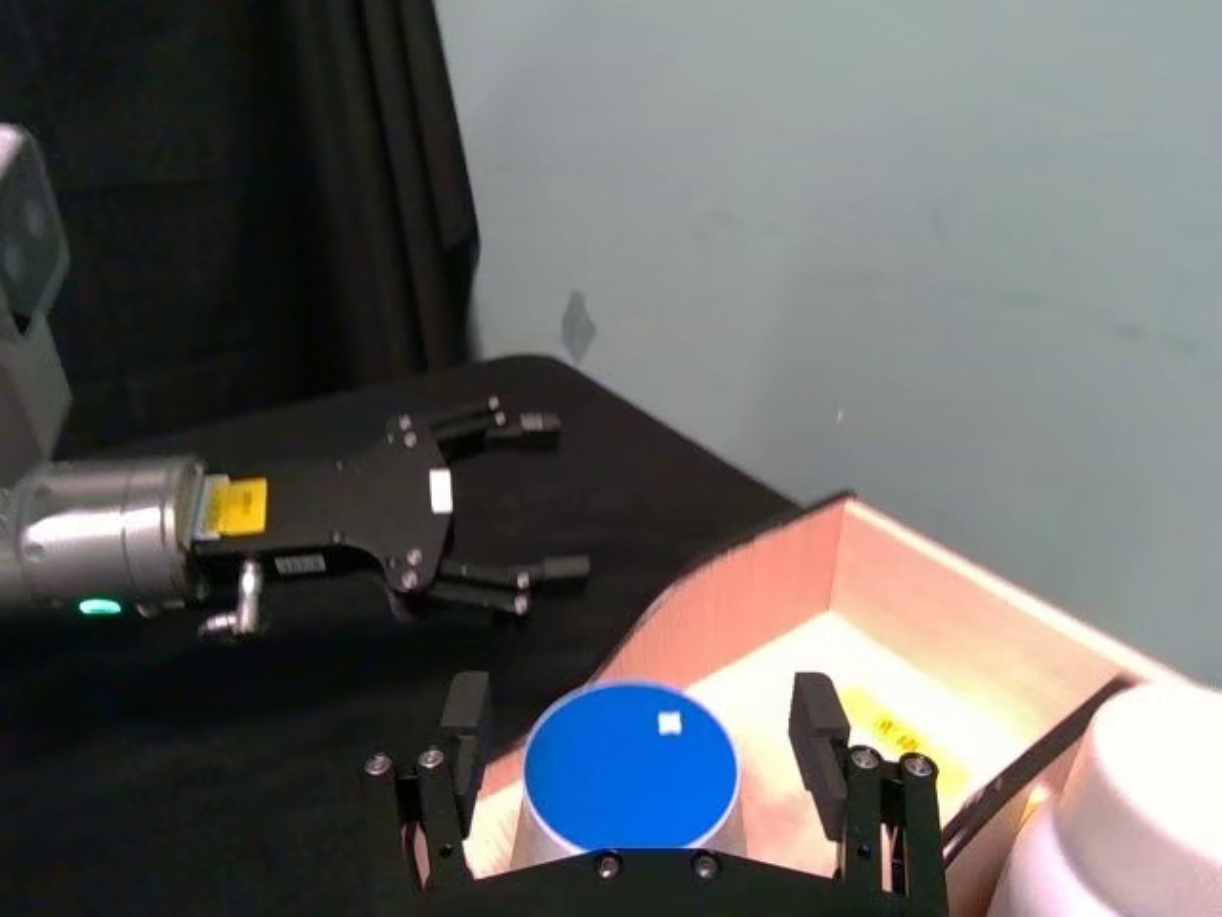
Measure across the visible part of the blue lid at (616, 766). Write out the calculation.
Actual size ≈ 5.2 cm
Edges: (523, 770), (735, 761)
Apparent size = √((735 - 523)² + (770 - 761)²) = 212 px
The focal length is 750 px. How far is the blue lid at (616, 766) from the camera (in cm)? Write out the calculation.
Depth = focal length × actual size / apparent size = 750 × 5.2 / 212 = 18.4 cm
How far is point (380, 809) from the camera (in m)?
0.13
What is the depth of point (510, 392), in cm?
72.7
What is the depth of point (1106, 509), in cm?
36.0
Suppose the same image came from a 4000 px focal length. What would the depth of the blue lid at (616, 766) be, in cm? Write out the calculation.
Depth = focal length × actual size / apparent size = 4000 × 5.2 / 212 = 98.1 cm
